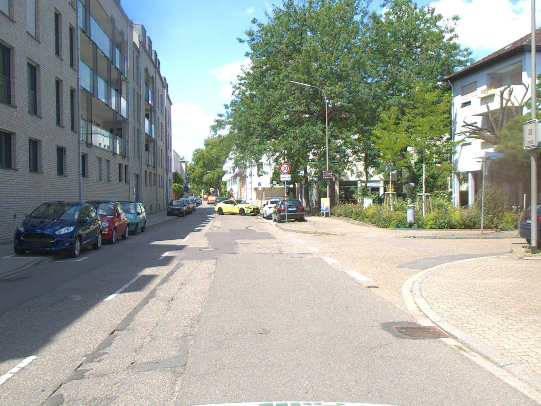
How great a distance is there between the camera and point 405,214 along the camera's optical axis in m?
24.7

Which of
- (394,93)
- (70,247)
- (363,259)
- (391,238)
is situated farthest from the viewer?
(394,93)

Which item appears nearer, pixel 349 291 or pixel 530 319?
pixel 530 319

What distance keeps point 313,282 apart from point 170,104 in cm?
6979

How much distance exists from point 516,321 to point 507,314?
13.8 inches

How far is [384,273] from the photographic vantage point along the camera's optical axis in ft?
36.2

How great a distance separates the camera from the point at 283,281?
390 inches

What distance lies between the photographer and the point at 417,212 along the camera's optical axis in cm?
2368

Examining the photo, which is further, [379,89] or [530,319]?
[379,89]

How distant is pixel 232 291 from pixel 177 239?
12817 millimetres

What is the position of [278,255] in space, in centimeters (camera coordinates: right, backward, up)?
(23, -1493, -137)

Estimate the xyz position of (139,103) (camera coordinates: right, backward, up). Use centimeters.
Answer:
(-1099, -4583, 800)

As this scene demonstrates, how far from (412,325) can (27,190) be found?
17.6 m

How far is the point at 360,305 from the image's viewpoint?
25.9 ft

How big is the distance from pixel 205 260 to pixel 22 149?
10.1 m

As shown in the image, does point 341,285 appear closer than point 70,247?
Yes

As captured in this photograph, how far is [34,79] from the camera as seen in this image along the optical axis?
22013mm

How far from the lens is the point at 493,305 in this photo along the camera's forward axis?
758 centimetres

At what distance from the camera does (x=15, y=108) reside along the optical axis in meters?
19.4

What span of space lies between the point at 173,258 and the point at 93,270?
2507 mm

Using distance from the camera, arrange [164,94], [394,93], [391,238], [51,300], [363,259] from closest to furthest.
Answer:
[51,300] < [363,259] < [391,238] < [394,93] < [164,94]

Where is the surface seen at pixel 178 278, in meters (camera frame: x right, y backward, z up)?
(-1.80, -10.73, -1.40)

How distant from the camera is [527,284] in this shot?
9.09 metres
